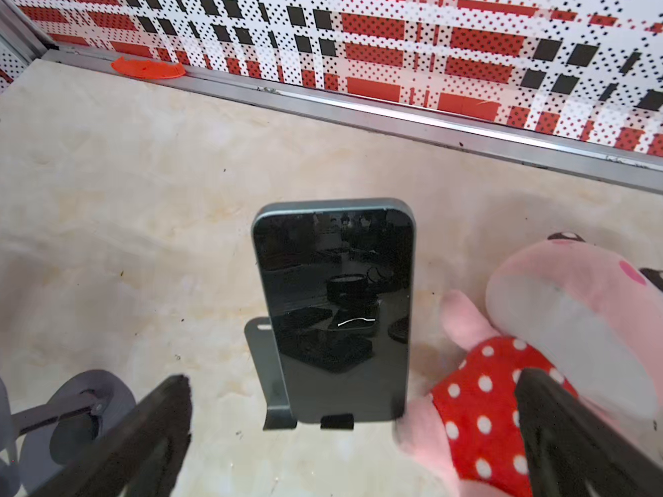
Which one is less far from the gripper tips: the pink plush toy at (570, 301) or the phone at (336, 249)?
The phone is closer.
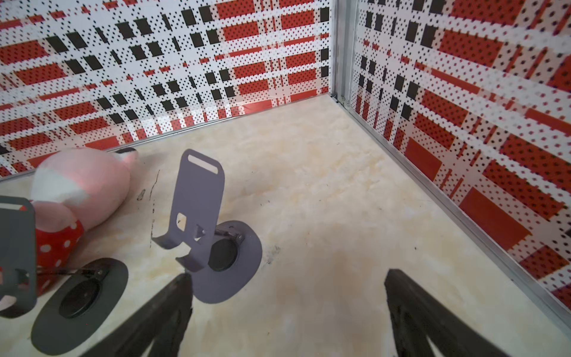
Which one is less far from the gripper tips: the grey phone stand at (223, 259) or the pink plush toy?
The grey phone stand is closer.
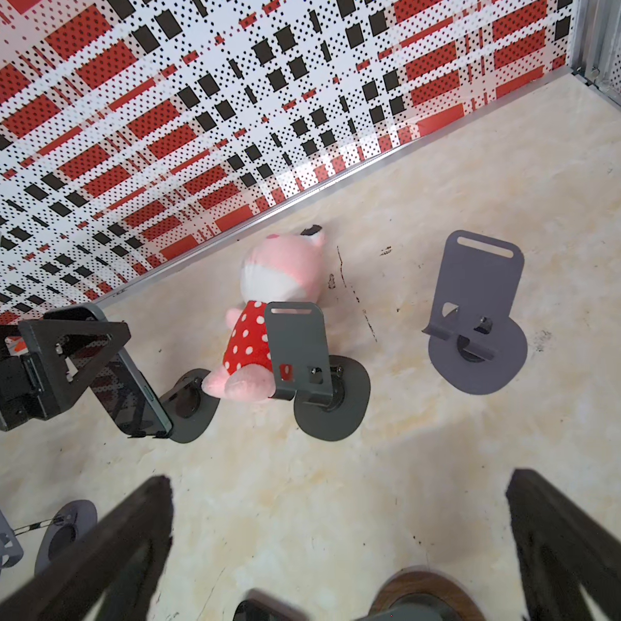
Which one is less far from the gripper tips: the pink plush toy or the grey phone stand at (477, 343)?
The grey phone stand is closer.
